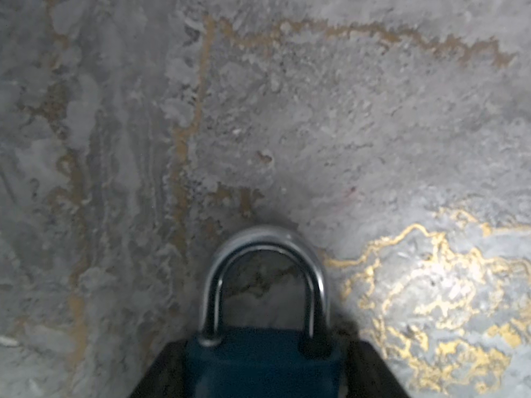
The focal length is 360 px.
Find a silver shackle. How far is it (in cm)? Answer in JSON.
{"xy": [259, 238], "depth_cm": 8.9}
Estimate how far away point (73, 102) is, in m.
0.09
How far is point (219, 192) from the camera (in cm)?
9.3
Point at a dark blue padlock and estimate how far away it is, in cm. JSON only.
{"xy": [263, 377], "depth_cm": 8.3}
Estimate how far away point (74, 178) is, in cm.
9.3
